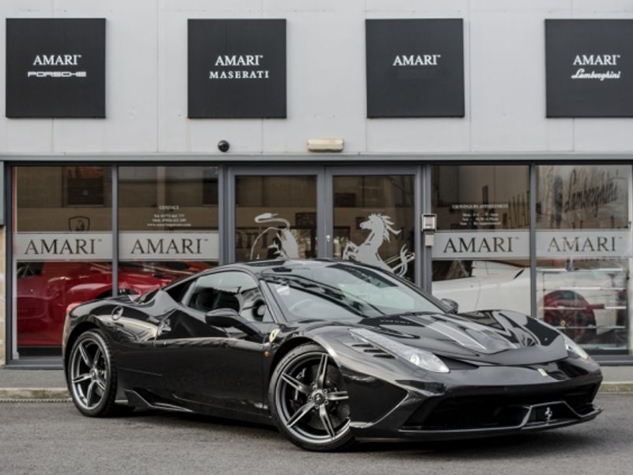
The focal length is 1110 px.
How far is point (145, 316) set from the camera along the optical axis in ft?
28.8

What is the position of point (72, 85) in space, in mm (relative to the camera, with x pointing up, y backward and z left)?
(1892, -13814, 3033)

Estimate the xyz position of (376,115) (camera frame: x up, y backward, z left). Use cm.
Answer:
(152, -1387, -75)

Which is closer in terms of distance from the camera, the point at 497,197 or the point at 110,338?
the point at 110,338

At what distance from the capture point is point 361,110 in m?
13.9

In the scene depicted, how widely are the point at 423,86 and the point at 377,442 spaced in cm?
733

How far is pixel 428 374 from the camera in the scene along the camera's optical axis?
6567 millimetres

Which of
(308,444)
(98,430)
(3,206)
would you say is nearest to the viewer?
(308,444)

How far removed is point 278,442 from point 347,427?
0.88m

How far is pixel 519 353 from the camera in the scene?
697cm

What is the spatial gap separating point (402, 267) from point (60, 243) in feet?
14.2

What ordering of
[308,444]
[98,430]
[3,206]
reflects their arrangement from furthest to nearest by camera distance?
[3,206]
[98,430]
[308,444]

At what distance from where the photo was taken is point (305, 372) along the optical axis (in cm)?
718

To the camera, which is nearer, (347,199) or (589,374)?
(589,374)

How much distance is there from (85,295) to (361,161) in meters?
3.89

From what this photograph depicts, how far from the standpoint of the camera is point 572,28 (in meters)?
14.0

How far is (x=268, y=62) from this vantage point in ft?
45.5

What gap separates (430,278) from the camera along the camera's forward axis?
14008 mm

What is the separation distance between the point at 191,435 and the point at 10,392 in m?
3.76

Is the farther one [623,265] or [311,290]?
[623,265]

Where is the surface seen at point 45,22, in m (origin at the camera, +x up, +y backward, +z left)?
(2.68, -13.89, 3.39)

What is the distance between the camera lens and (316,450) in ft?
22.9

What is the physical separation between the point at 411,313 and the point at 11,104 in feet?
25.5
